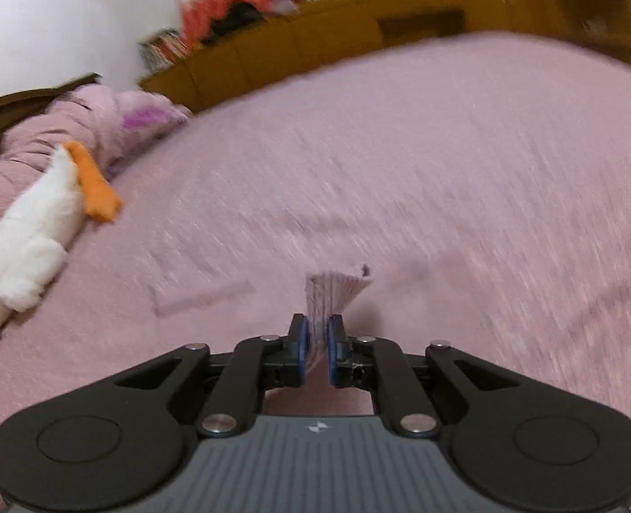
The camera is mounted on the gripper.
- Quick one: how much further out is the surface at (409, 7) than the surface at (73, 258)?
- 1055 mm
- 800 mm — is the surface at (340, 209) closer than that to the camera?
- yes
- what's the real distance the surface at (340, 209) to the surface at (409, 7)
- 2068 mm
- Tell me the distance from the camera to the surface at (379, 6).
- 1670 mm
